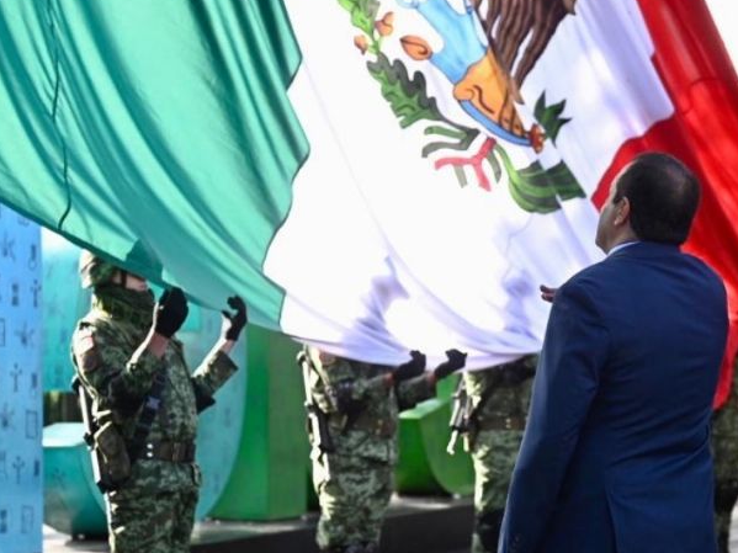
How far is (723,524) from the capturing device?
12343 millimetres

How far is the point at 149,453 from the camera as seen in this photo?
7878 millimetres

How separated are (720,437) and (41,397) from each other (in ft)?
14.3

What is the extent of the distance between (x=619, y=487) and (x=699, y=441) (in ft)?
1.16

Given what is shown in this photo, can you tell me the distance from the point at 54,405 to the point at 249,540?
1643mm

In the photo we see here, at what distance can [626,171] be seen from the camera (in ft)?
17.2

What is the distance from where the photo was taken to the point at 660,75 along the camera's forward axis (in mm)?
9077

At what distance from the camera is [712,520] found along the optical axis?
5.23 meters

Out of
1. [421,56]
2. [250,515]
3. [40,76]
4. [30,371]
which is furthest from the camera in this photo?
[250,515]

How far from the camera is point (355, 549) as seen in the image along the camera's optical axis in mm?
8980

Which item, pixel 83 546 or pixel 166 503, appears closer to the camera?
pixel 166 503

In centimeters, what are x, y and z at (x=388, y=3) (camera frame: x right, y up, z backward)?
(7, 101, -724)

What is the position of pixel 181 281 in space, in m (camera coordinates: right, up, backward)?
(-0.59, -0.02, -6.16)

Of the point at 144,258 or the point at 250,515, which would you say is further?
the point at 250,515

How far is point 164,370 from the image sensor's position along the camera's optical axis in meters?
7.96

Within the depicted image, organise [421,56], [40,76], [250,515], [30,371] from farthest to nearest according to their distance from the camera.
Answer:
[250,515] → [30,371] → [421,56] → [40,76]

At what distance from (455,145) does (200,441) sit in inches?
197

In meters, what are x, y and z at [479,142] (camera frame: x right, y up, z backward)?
(0.43, 0.52, -7.59)

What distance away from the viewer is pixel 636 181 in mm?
5178

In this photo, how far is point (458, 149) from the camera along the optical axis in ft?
24.5

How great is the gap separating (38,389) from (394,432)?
2.39 meters

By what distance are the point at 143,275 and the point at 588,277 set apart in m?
1.67

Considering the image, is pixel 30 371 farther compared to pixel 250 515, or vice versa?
pixel 250 515
